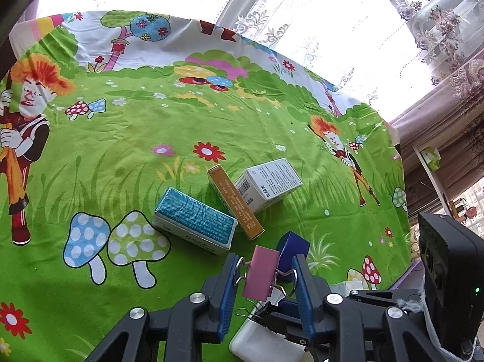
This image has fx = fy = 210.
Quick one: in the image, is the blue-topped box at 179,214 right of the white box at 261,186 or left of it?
left

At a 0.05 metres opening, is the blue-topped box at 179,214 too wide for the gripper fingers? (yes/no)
No

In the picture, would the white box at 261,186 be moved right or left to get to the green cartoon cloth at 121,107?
left

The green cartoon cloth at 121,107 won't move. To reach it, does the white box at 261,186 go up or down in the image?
up

